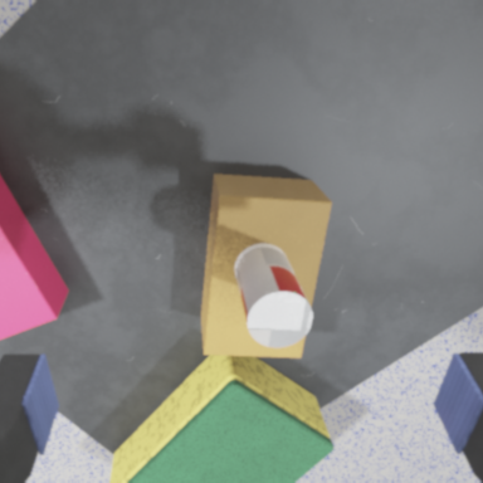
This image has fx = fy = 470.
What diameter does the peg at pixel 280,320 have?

Around 0.9 inches.

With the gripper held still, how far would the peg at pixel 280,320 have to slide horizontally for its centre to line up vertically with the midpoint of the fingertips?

Around 1.0 inches.

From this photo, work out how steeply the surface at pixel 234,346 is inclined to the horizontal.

Around 0°.

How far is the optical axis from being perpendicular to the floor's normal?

Around 65°.

